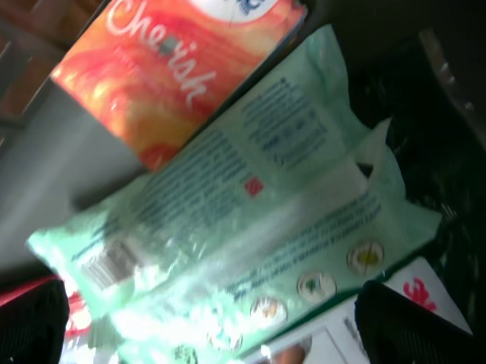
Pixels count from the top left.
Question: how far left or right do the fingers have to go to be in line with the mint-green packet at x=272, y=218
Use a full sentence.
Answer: The lateral shift required before the jaws line up with the mint-green packet at x=272, y=218 is 2.2 cm to the right.

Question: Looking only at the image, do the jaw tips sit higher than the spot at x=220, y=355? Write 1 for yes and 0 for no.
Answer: 1.

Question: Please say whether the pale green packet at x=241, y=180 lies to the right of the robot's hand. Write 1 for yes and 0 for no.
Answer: 1

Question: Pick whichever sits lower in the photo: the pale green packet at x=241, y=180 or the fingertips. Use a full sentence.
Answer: The fingertips are lower in the photo.

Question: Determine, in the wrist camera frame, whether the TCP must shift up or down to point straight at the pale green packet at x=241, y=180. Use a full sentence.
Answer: In image space, the end effector points at the pale green packet at x=241, y=180 after moving up.

